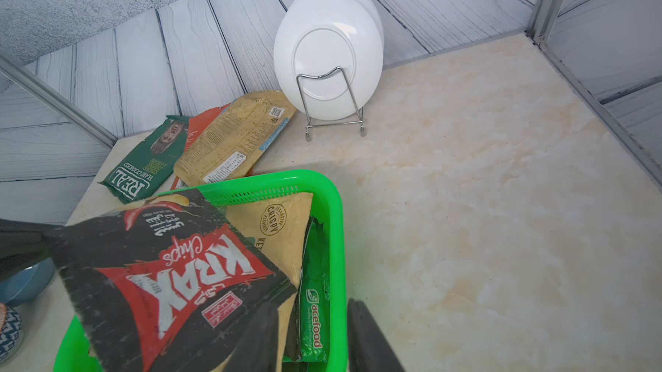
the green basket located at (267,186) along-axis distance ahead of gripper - 25.5 centimetres
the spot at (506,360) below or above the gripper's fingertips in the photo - below
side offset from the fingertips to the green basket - left by 7.1 centimetres
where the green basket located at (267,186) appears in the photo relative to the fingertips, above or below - above
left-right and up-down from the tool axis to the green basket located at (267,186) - left by 7.1 centimetres, down by 10.4 centimetres
